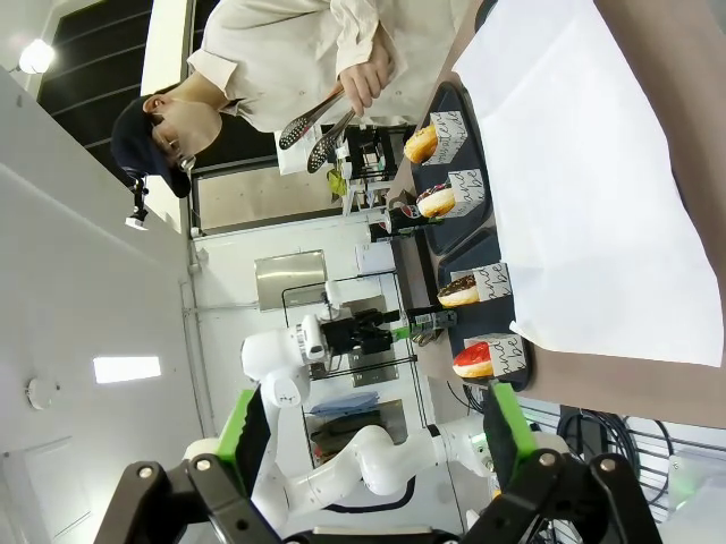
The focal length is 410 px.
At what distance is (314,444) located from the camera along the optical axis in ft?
11.362

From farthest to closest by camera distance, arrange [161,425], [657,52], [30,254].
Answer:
[161,425], [30,254], [657,52]

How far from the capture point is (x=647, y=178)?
0.897 feet

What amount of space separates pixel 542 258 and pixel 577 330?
96 mm

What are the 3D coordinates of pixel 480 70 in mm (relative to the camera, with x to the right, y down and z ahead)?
(158, -283, 491)

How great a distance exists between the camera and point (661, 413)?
306 millimetres

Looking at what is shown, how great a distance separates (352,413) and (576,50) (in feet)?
11.657

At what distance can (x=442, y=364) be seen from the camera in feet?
3.303

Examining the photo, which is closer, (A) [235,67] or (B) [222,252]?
(A) [235,67]

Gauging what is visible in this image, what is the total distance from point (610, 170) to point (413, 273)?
839mm

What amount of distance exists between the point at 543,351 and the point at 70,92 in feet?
13.730

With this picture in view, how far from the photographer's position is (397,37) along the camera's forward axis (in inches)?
26.63

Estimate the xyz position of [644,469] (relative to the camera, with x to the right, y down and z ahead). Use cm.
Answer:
(44.0, 29.7, 48.6)

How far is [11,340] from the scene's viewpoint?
1.231 m

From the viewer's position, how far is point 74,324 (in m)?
1.727

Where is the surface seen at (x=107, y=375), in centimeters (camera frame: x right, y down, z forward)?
(-142.6, 53.2, 193.1)

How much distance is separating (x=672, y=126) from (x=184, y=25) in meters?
4.131

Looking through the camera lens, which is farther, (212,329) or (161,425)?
(212,329)

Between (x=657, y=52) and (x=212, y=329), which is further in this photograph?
(x=212, y=329)

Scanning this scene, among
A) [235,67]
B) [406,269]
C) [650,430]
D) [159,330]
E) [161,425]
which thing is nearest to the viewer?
[650,430]

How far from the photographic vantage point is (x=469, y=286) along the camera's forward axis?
61.5cm

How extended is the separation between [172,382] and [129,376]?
0.586 m

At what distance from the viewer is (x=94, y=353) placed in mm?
1860
